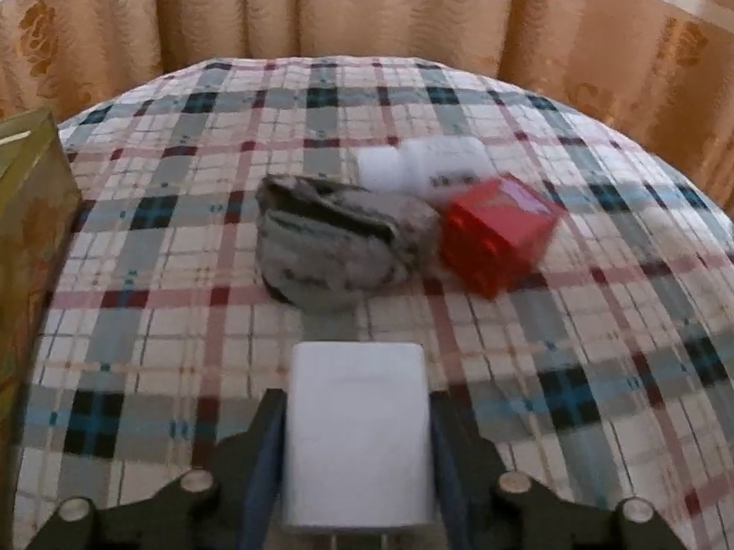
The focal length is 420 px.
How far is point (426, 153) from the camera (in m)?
0.165
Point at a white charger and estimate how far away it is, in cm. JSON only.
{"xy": [358, 452], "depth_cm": 9.7}
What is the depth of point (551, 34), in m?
0.325
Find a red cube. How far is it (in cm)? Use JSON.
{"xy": [496, 231], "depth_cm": 14.0}
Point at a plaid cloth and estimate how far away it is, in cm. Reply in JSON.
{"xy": [649, 365], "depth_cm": 14.1}
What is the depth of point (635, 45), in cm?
36.4
